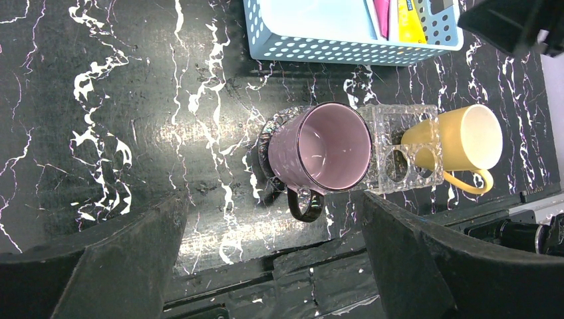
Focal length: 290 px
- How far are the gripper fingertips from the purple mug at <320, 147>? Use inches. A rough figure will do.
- About 9 inches.
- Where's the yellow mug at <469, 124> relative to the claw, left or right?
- Right.
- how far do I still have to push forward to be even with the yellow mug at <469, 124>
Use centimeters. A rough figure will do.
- About 18 centimeters.
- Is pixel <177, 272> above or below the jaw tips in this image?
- Below.
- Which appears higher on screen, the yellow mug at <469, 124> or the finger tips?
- The yellow mug at <469, 124>.
